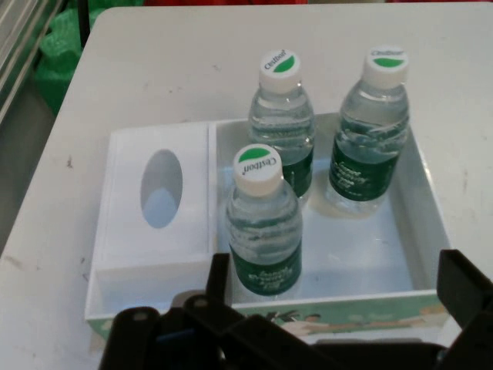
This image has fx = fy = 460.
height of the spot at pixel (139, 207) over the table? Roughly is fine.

3 in

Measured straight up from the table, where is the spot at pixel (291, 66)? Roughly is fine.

7 in

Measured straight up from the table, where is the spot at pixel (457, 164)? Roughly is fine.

0 in

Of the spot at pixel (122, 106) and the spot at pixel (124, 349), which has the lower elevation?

the spot at pixel (122, 106)

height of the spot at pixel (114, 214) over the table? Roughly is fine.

3 in

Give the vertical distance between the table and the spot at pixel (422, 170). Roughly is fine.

3 in

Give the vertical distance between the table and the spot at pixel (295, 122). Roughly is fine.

6 in

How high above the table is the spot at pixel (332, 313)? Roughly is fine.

2 in

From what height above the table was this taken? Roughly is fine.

17 in

